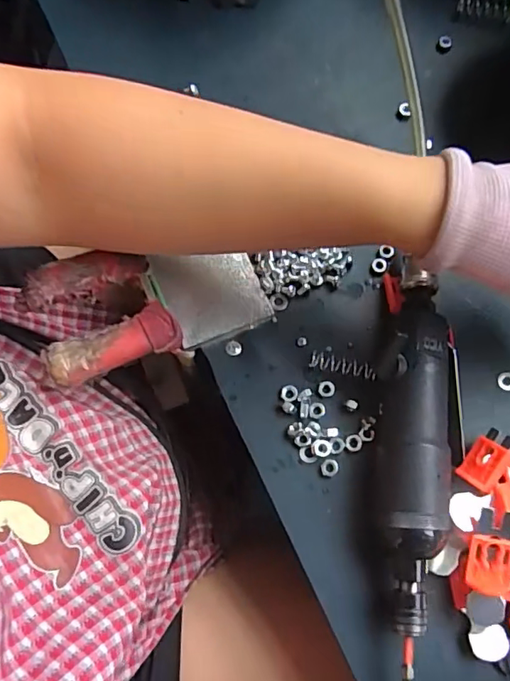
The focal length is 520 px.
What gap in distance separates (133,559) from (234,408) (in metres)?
0.104

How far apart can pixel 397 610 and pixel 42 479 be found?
0.213 meters

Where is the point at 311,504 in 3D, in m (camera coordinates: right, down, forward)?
(0.035, 0.100, 0.303)

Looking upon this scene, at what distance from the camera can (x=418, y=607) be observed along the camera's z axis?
25.3 cm

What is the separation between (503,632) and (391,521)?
0.096 m

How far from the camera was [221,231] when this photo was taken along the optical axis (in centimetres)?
29.5

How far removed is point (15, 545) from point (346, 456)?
0.187 metres

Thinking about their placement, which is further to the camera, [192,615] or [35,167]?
[192,615]

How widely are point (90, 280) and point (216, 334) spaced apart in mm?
80

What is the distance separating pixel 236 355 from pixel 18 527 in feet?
0.508

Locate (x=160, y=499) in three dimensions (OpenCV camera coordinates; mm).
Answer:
(-59, 105, 340)

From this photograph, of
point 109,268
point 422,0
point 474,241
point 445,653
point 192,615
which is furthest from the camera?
point 422,0

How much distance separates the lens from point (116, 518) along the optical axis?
30.6cm

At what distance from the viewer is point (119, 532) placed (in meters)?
0.304

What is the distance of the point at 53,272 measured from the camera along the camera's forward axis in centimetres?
33.2

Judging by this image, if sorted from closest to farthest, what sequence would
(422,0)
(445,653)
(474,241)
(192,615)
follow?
(474,241) → (445,653) → (192,615) → (422,0)

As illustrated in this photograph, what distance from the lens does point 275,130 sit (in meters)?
0.269

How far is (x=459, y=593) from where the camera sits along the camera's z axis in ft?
0.888

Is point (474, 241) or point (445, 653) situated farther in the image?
point (445, 653)

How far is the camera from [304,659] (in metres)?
0.341

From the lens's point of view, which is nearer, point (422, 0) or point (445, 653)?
point (445, 653)

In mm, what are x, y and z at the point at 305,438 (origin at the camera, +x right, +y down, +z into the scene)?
(32, 62, 314)

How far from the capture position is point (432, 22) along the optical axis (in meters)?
0.421
